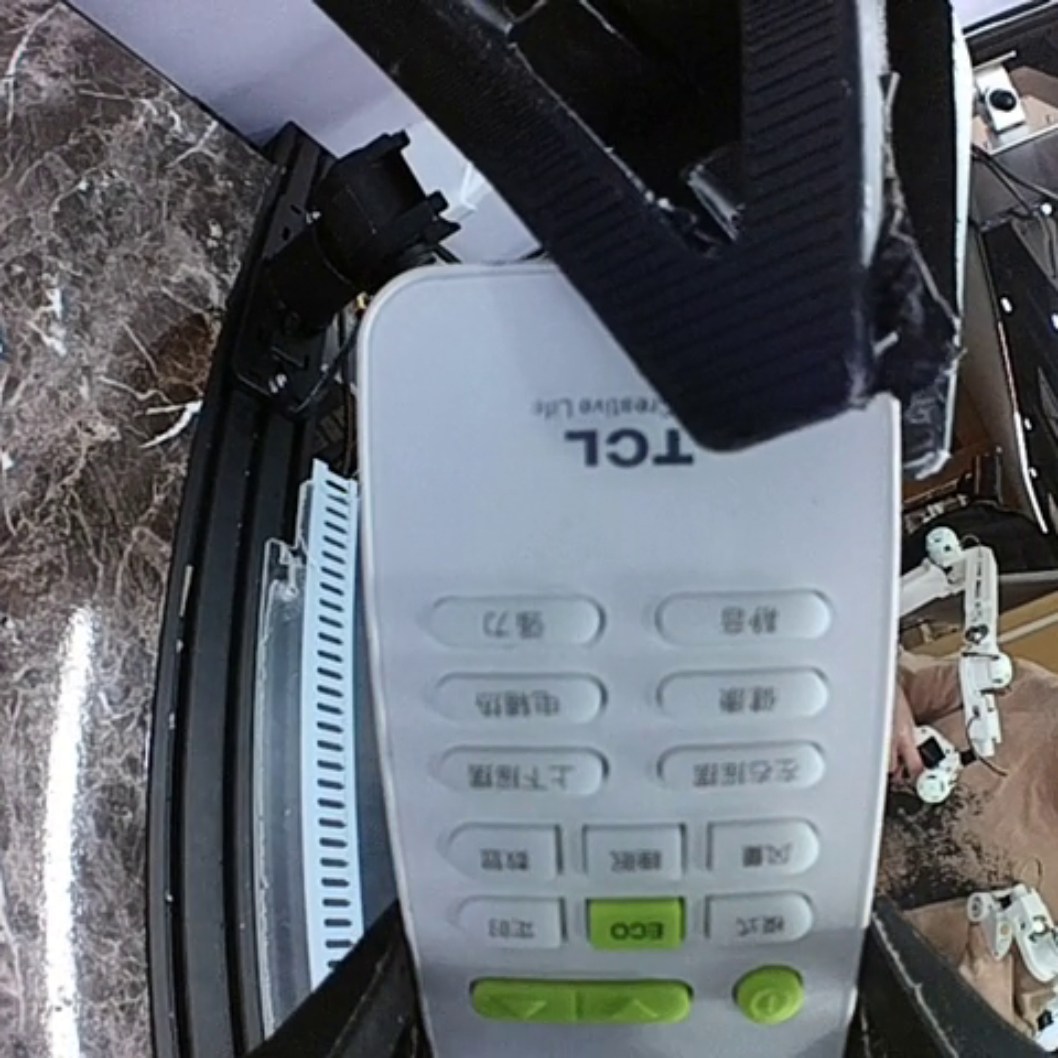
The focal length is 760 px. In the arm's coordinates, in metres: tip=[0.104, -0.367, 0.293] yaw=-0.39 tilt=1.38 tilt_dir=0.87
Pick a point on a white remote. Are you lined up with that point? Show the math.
White remote: pixel (631, 627)
Where the gripper would land if lowered straight down: (27, 952)
Gap right in the image ≈ -0.039 m (measured parallel to the ground, though from here the point appears right of the landing spot)
Gap up in the image ≈ 0.018 m
Image right, in the arm's axes = (cos(yaw), sin(yaw)) = (cos(-0.39), sin(-0.39)) = (0.925, -0.380)
Image up, in the arm's axes = (-sin(yaw), cos(yaw)) = (0.380, 0.925)
Move = gap right · image right + gap up · image up = -0.039 · (0.925, -0.380) + 0.018 · (0.380, 0.925) = (-0.029, 0.031) m
Goal = tip + move = (0.104, -0.367) + (-0.029, 0.031) = (0.075, -0.336) m
Distance to move = √((-0.029)² + 0.031²) = 0.042 m
Lined up (within 0.02 m)? 0.042 ≥ 0.02, so no
